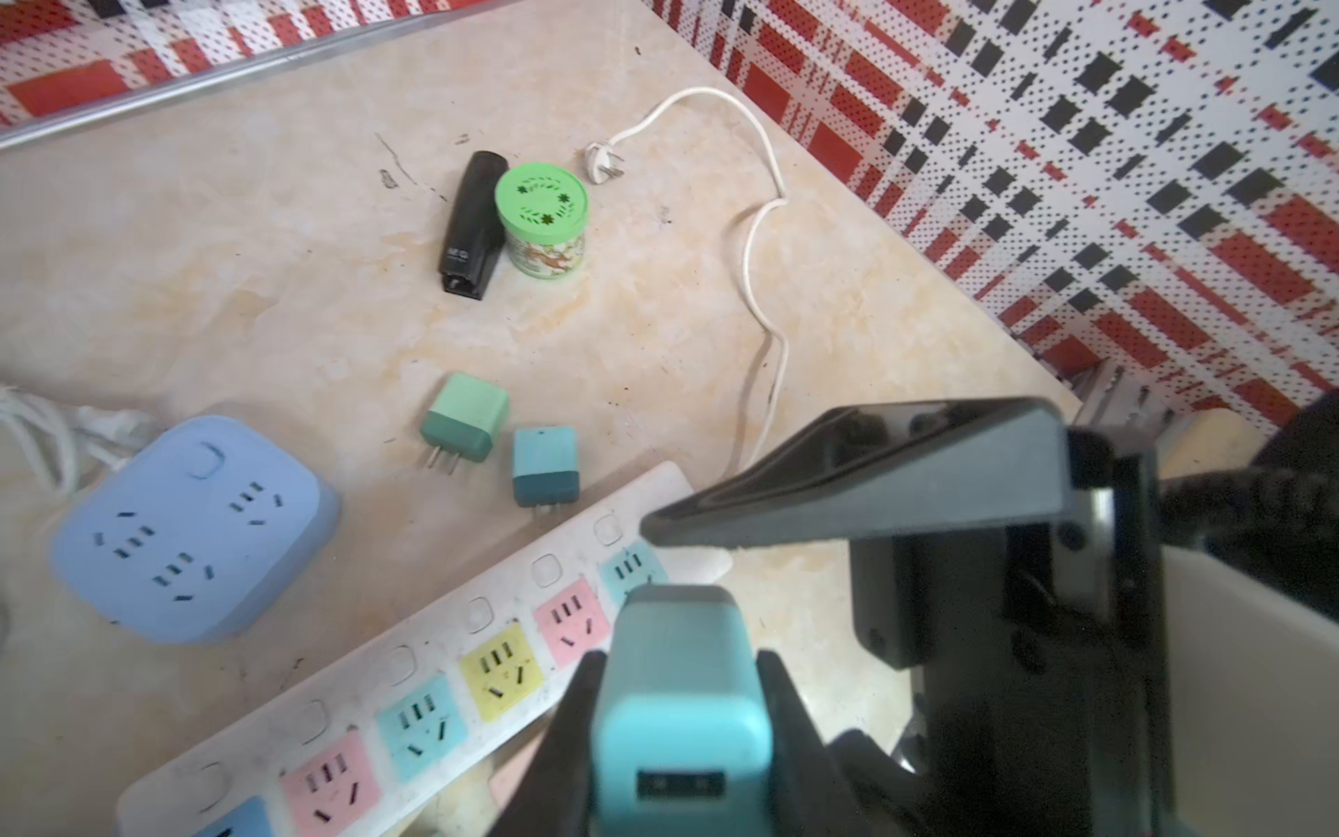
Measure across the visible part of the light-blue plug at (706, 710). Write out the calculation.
True size: about 2.5 cm
Endpoints: (595, 710), (768, 710)
Size in pixels = 768 - 595 = 173 px
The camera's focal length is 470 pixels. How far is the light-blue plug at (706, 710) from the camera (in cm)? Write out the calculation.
Distance from the camera = focal length * true size / size in pixels = 470 * 2.5 / 173 = 6.8 cm
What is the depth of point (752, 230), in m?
0.443
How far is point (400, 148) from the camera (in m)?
0.411
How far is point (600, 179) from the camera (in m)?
0.433
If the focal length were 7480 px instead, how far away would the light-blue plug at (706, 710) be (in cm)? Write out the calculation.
Distance from the camera = focal length * true size / size in pixels = 7480 * 2.5 / 173 = 108.1 cm
